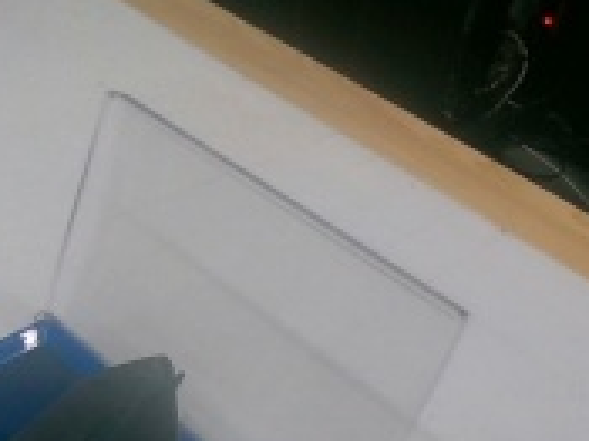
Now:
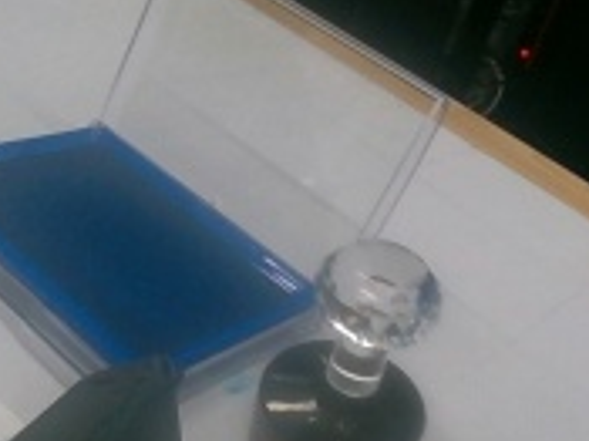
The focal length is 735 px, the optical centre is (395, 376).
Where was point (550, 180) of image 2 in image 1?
out of view
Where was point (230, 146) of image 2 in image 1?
[200, 345]
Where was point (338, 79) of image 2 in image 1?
[322, 273]
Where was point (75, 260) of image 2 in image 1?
out of view
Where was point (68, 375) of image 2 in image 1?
out of view
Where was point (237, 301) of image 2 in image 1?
out of view
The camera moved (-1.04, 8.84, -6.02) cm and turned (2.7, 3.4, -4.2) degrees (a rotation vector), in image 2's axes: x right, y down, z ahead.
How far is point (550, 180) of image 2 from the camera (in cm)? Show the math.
Same point in image 1: out of view, so can't triangulate
Depth by eye: about 50.9 cm
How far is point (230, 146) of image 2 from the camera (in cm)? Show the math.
Same point in image 1: (200, 345)
Lens distortion: small
With the camera's turn undone = (200, 345) rotated by (-2.7, -3.4, 4.2) degrees = (154, 363)
Shift in y = 363 - 146 = 217 px
Pixels from centre = 363 - 376 = -13 px
Depth = (focal length * move down - pixels from centre * move ahead) / shift = (735 * 8.84 - (-13) * (-6.02)) / 217 = (6497.4 - 78.26) / 217 = 6419.14 / 217 = 29.6 cm
